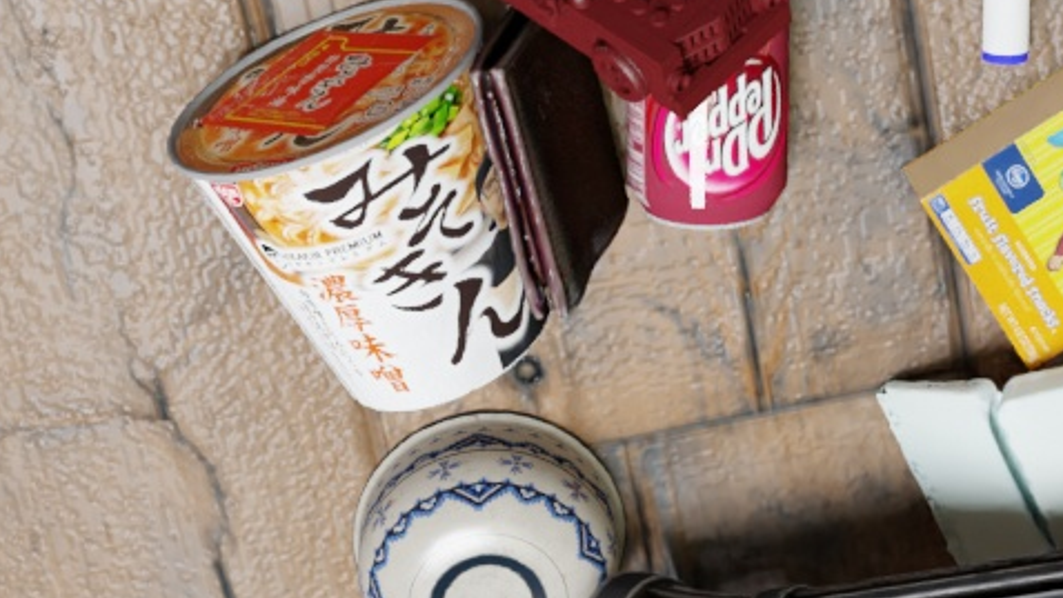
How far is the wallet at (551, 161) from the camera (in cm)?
76.2
